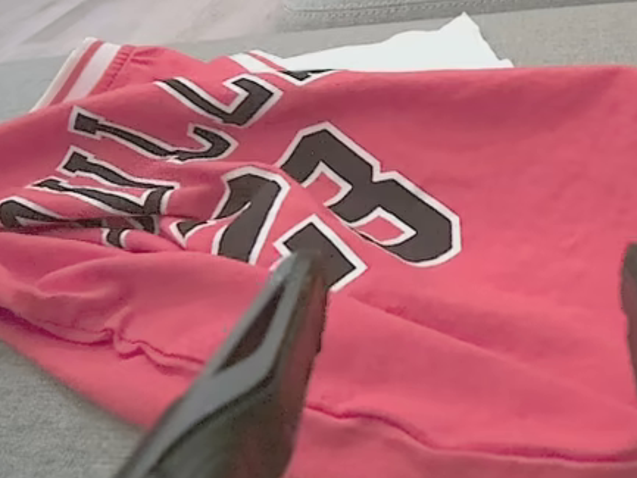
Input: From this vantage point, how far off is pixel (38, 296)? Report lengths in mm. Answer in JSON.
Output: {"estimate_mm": 239}
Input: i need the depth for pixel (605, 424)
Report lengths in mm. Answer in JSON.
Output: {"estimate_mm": 152}
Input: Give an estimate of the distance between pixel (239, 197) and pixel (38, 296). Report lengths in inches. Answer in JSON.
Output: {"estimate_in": 2.6}
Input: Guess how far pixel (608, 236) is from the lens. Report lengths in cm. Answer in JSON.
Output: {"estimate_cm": 20.8}
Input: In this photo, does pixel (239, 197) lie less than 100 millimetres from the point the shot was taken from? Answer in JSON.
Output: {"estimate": false}
